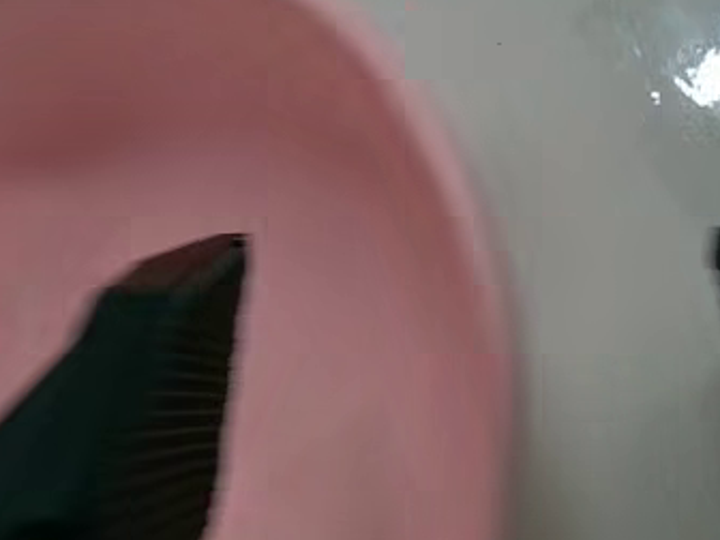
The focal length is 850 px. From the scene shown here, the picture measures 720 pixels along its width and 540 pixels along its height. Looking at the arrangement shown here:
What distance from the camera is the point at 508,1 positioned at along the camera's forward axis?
0.165m

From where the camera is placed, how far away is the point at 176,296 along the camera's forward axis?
8.0 centimetres

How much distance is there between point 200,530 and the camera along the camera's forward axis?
0.083m

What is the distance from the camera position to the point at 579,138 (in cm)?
15.8

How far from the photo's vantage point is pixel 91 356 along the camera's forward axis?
7.3 centimetres

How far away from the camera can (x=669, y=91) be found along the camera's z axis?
0.153 meters

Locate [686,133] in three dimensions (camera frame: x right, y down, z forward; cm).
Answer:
(6.0, -2.5, 15.1)

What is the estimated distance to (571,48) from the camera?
0.525 feet

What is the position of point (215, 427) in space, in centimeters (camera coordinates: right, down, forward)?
(-1.4, 1.6, 8.7)

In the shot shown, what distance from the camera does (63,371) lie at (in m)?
0.071

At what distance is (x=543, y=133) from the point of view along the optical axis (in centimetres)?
15.9
